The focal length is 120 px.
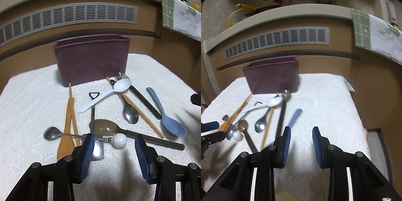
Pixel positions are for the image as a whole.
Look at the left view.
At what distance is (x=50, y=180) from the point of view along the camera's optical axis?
64 mm

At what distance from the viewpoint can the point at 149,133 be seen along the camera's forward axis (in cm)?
17.1

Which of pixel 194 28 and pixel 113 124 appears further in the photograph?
pixel 194 28

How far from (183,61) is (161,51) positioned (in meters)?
0.23

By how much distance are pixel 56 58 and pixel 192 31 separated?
2.242 feet

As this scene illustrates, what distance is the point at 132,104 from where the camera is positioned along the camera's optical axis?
0.717 ft

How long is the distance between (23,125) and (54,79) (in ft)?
0.53

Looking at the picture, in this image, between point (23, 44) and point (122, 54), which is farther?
point (23, 44)

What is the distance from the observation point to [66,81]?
0.872 feet

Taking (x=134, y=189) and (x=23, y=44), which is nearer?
(x=134, y=189)

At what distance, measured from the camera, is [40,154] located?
0.481 feet

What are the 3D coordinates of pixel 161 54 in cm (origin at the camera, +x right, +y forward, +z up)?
(30.5, 49.6, 24.2)

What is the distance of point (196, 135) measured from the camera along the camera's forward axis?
0.505 ft

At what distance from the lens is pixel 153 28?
399 mm

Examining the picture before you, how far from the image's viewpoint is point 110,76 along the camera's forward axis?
0.991ft

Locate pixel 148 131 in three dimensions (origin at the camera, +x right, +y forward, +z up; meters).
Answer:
(0.080, 0.174, -0.051)

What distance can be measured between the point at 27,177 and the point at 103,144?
12.0 cm
